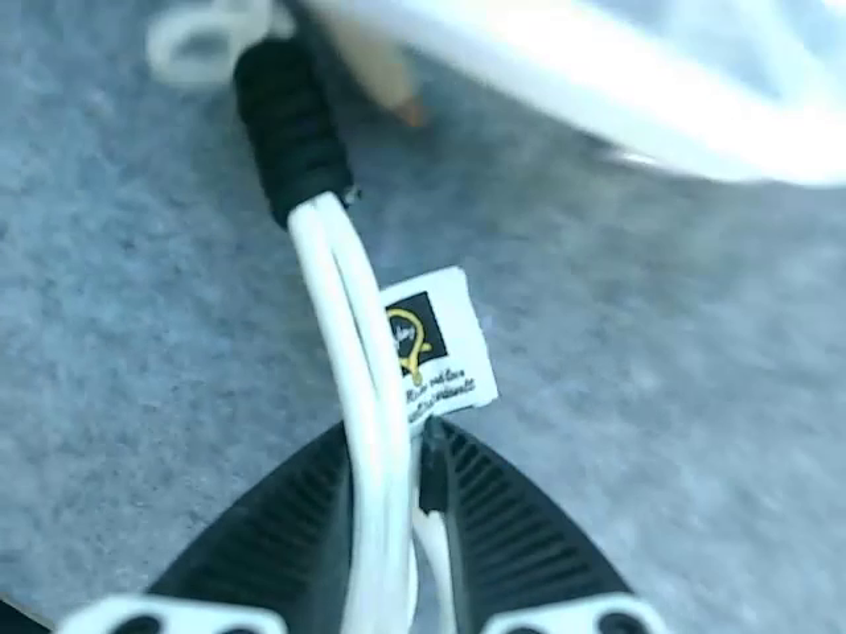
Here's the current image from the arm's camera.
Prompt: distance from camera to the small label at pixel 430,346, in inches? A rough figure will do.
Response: approximately 5 in

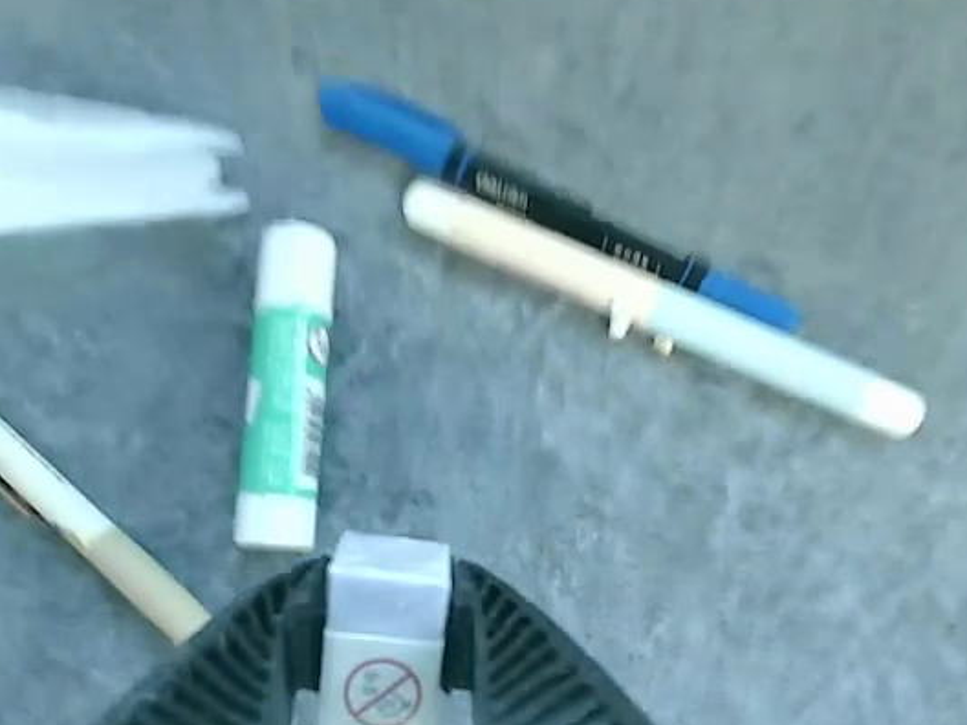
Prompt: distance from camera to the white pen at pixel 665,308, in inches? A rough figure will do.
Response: approximately 8 in

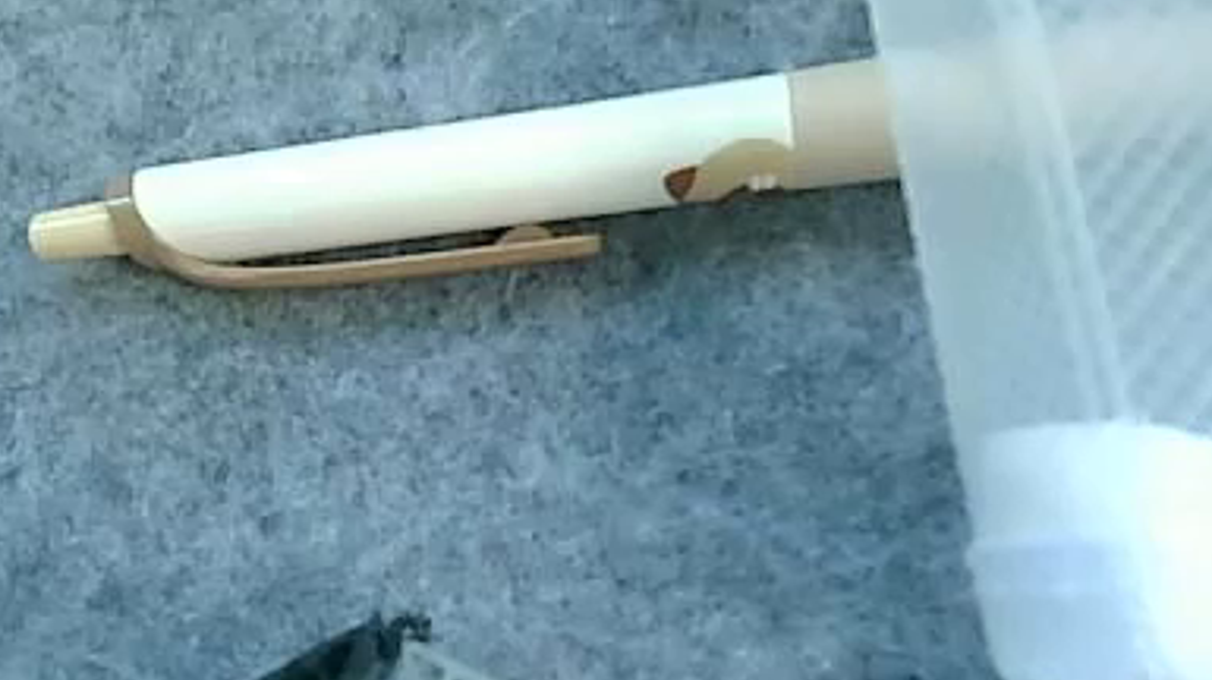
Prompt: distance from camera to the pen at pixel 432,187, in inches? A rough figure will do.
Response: approximately 5 in

